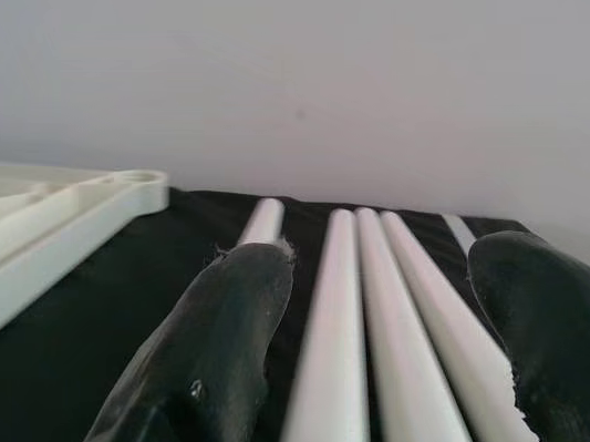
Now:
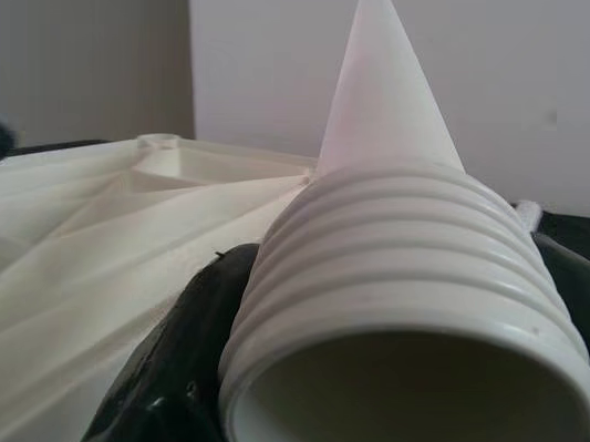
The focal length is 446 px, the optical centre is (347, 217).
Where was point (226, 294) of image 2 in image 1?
on the gripper
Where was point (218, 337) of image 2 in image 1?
on the gripper
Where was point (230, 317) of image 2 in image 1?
on the gripper
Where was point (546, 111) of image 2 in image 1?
[302, 114]
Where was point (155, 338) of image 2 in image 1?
on the gripper
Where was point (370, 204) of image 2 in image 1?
out of view
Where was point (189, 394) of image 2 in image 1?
on the gripper
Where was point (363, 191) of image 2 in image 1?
out of view
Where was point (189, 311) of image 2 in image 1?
on the gripper
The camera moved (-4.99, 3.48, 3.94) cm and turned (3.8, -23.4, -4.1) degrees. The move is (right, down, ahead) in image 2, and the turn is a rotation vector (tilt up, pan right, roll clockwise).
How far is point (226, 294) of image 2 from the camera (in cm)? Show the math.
Match in image 1: it moves with the camera, so can't triangulate
Depth ≈ 6.7 cm
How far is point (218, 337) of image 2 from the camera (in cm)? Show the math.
Match in image 1: it moves with the camera, so can't triangulate
Depth ≈ 6.2 cm
